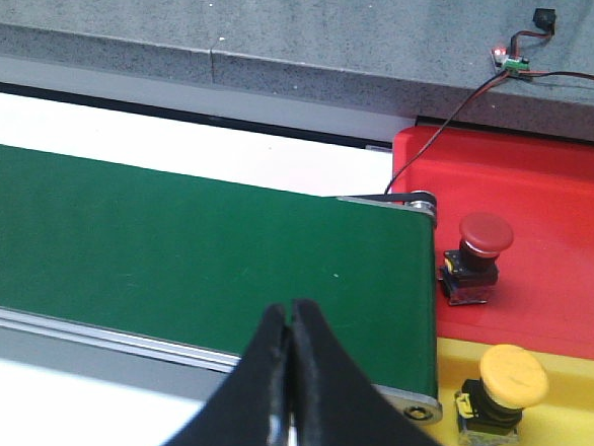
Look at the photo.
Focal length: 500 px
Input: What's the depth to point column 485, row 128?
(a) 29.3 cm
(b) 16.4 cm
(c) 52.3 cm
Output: c
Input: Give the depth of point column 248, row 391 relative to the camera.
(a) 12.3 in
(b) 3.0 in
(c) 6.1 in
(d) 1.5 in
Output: b
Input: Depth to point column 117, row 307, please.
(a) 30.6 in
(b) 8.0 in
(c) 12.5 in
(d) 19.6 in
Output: c
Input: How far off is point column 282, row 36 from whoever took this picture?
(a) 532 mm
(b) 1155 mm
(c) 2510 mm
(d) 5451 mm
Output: a
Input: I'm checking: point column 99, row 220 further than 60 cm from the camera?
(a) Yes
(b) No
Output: b
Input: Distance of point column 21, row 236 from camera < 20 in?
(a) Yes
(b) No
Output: a
